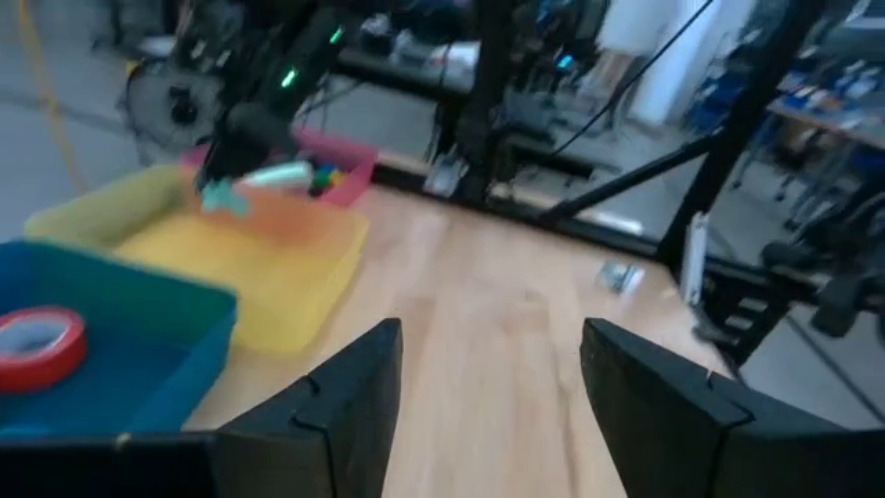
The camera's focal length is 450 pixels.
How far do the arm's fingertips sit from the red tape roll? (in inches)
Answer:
15.5 inches
